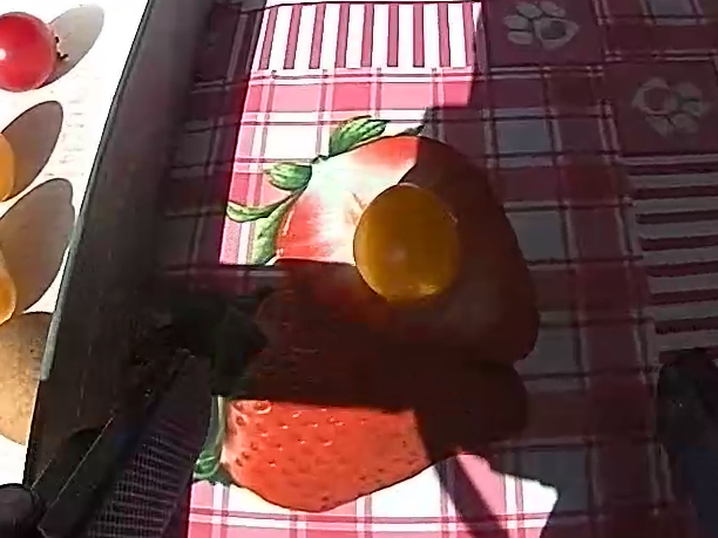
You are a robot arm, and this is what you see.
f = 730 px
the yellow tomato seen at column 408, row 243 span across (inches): 0.9
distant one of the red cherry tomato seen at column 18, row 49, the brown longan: red cherry tomato
